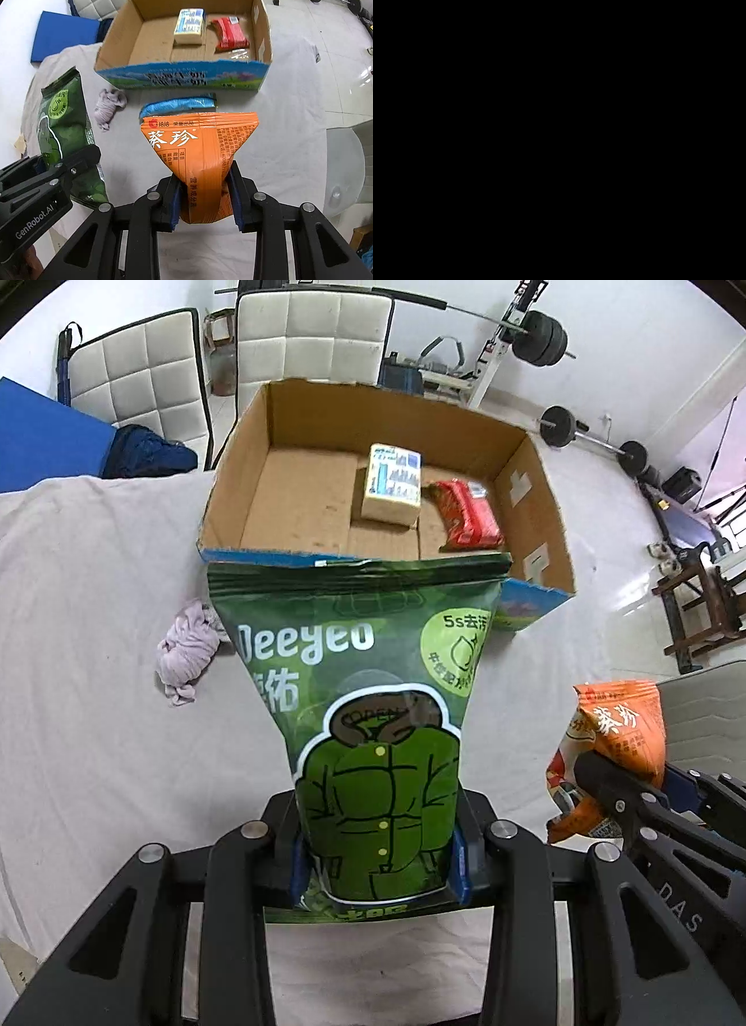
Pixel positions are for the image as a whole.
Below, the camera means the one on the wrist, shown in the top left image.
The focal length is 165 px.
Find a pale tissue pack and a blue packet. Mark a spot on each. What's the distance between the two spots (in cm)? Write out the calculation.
Pale tissue pack: pixel (190, 25), depth ≈ 34.6 cm
Blue packet: pixel (178, 105), depth ≈ 33.2 cm
Offset across the image ≈ 19.9 cm
Depth offset = 34.6 - 33.2 = 1.4 cm
Total distance = sqrt(offset across the image^2 + depth offset^2) = sqrt(19.9^2 + 1.4^2) = 19.9 cm
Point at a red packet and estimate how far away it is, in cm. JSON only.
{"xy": [228, 31], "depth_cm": 34.3}
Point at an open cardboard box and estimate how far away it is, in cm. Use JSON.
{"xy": [180, 74], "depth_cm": 29.4}
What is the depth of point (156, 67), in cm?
26.5
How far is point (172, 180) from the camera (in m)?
0.090
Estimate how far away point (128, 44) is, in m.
0.384
